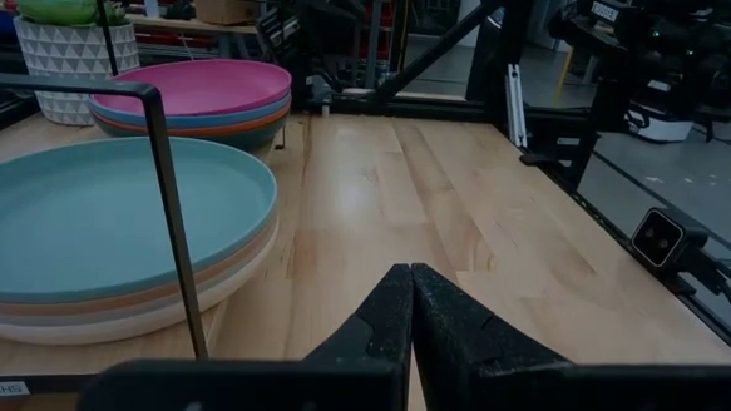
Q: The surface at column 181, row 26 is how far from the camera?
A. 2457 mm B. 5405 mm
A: A.
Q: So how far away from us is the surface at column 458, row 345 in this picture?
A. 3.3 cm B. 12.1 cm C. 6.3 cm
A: C.
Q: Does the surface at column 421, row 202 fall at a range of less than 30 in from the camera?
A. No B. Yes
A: B.
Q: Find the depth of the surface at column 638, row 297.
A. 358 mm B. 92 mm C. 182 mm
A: A.
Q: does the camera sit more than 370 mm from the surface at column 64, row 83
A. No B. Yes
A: A.
